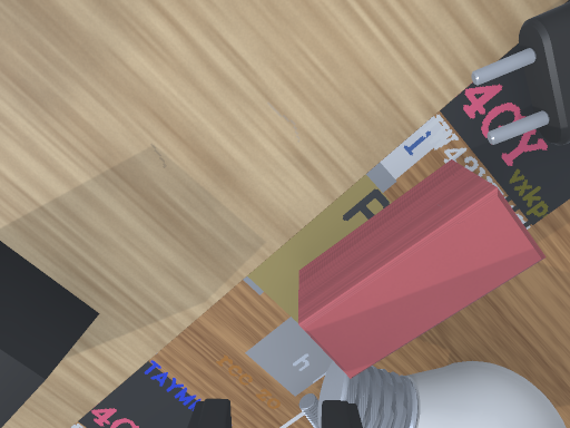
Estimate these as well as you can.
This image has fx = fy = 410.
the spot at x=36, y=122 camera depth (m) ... 0.138
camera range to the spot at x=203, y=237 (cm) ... 15.0
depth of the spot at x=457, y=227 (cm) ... 10.6
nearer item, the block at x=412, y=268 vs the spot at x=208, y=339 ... block at x=412, y=268
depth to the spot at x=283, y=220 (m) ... 0.147
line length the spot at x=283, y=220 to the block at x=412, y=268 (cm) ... 5.2
